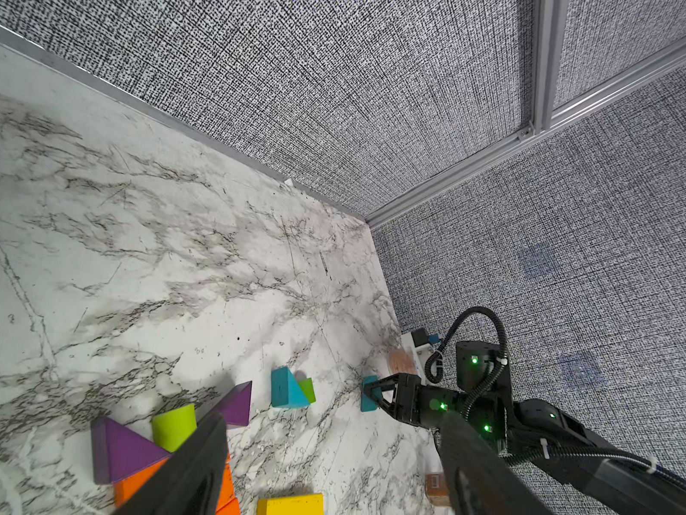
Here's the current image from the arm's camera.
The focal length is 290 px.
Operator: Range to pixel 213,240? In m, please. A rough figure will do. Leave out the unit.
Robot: 0.35
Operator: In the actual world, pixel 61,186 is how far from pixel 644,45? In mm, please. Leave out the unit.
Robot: 927
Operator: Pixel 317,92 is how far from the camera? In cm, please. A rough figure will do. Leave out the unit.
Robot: 44
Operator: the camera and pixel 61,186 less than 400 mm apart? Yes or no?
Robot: yes
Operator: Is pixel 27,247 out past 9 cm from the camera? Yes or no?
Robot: yes
